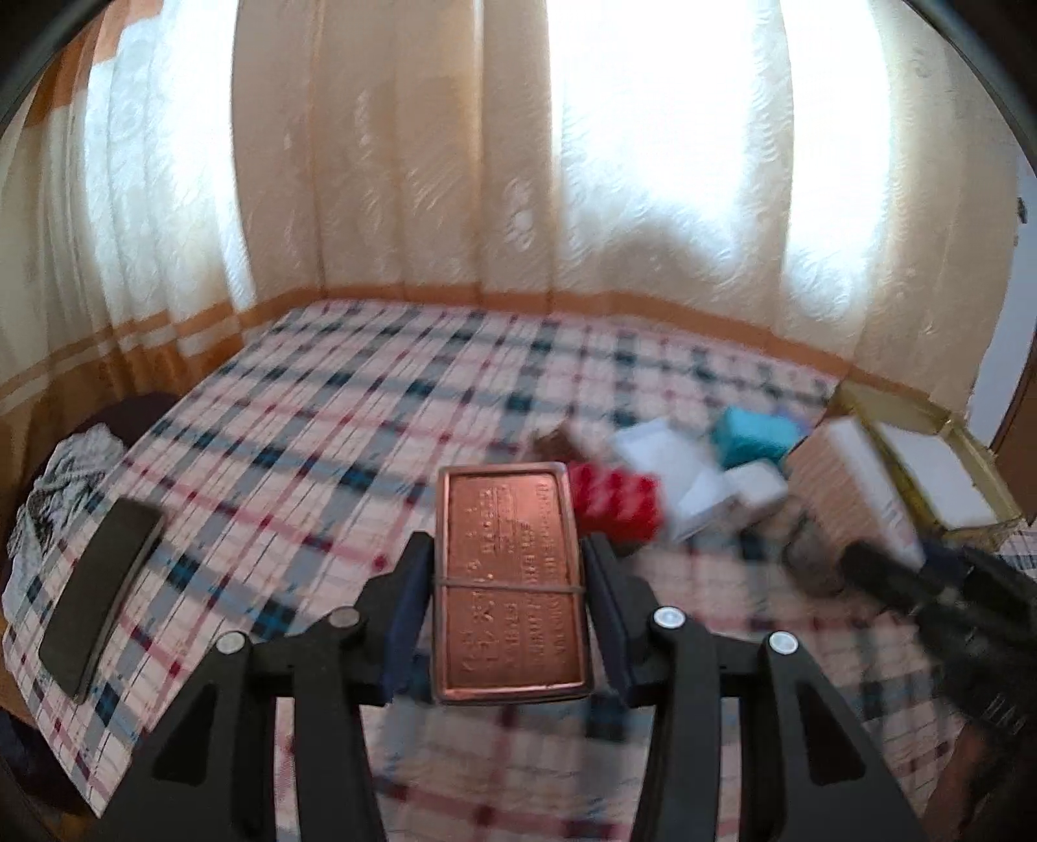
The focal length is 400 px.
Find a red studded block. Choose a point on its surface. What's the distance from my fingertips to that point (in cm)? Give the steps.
Where the fingertips would meet: at (506, 546), depth ≈ 13.1 cm
Red studded block: at (613, 496), depth ≈ 18.7 cm
Ahead = object depth − fingertip depth = 18.7 − 13.1 = 5.6 cm
Right of the fingertips ≈ 5.2 cm
Down from the fingertips ≈ -0.9 cm
Total distance = √(ahead² + right² + down²) = √(5.6² + 5.2² + (-0.9)²) = 7.7 cm
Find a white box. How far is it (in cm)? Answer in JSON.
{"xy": [675, 467], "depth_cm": 22.2}
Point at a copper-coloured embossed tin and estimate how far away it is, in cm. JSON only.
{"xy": [509, 583], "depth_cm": 10.3}
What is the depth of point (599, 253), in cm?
39.3
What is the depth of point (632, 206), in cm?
36.4
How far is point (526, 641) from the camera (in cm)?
9.4
